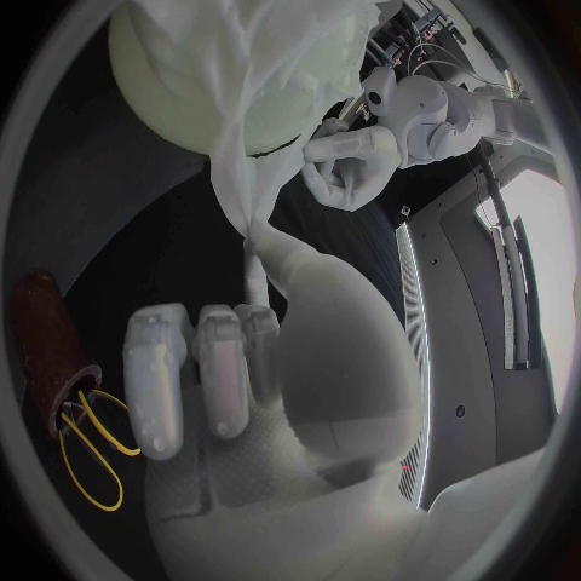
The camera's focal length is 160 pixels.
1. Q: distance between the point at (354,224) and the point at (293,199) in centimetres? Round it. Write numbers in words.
Sixty-five centimetres
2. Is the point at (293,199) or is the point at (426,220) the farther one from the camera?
The point at (426,220)
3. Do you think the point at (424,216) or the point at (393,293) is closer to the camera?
The point at (393,293)
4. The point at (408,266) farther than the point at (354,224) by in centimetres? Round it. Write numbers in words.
Forty-seven centimetres
